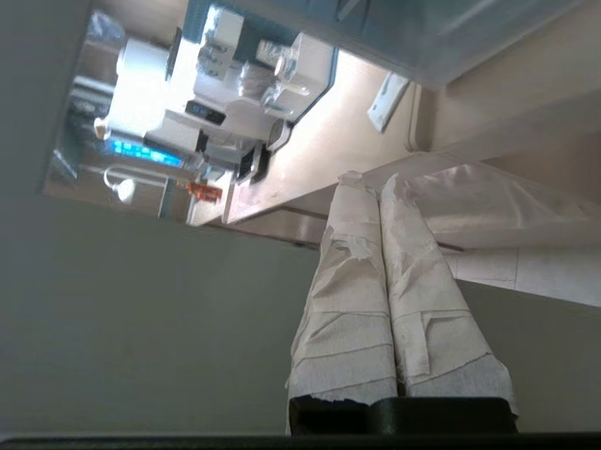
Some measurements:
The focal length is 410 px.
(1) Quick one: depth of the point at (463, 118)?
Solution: 58.3 centimeters
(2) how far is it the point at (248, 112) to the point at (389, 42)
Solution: 91.8 centimeters
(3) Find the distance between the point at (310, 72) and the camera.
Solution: 113.3 centimeters
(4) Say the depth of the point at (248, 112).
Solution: 142.7 centimeters
